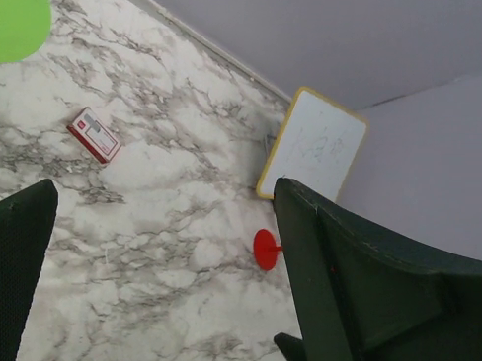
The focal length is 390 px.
Which vertical edge of the frame is not the closest one to the yellow-framed white board at (x=320, y=138), right or left?

left

If this photo were placed immediately to the right of another photo, would the yellow-framed white board at (x=320, y=138) be closer to the join than to this photo's outer edge?

no

